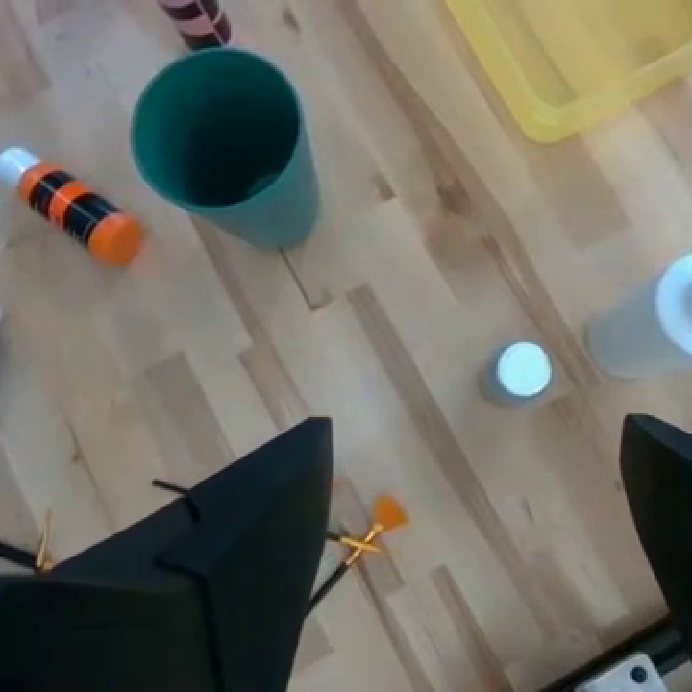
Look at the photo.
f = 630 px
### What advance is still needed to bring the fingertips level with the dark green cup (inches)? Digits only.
11.7

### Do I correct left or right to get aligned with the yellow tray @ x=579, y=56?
right

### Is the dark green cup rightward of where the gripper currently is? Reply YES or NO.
NO

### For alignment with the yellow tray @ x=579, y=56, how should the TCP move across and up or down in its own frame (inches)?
3.6 to the right, 3.5 up

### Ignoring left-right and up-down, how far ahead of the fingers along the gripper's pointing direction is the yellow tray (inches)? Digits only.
15.3

